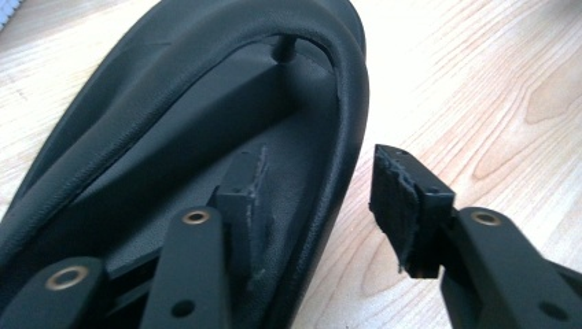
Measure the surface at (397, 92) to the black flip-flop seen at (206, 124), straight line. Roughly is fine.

4 inches

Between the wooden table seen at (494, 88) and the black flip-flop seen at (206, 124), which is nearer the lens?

the black flip-flop

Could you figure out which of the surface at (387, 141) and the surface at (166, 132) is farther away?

the surface at (387, 141)

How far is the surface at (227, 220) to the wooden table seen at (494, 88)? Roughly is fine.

8 inches

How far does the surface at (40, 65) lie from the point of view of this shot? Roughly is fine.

6 inches

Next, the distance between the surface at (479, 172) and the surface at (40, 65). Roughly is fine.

9 inches

